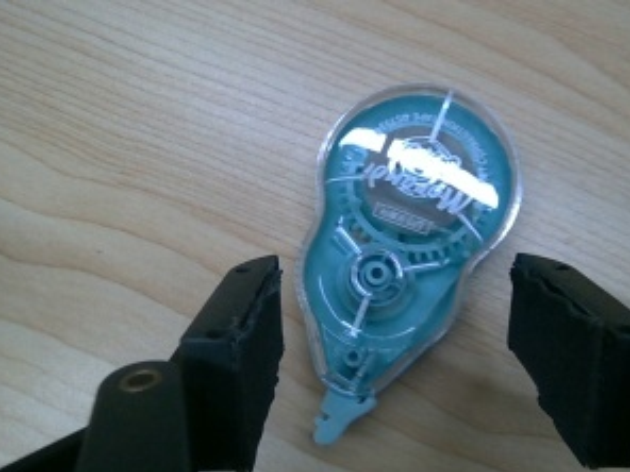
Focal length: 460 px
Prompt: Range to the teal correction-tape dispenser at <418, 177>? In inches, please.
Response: ~4.5 in.

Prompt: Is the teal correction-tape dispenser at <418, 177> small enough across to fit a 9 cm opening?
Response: Yes.

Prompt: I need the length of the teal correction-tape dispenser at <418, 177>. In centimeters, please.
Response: ~7.7 cm.

